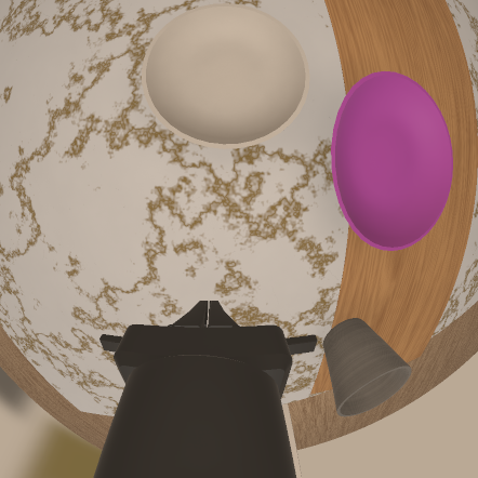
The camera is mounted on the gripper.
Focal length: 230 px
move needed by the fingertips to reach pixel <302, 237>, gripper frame 7 centimeters to the right, 5 centimeters up, 2 centimeters forward
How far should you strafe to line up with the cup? 13 centimeters to the right
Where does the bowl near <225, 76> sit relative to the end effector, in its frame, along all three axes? 1 centimeter to the right, 16 centimeters up, 2 centimeters forward
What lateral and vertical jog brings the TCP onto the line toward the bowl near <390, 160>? 15 centimeters to the right, 11 centimeters up
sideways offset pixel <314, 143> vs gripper 8 centimeters to the right
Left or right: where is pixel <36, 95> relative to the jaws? left
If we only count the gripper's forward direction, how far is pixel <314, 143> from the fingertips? about 2 centimeters
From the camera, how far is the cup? about 14 centimeters
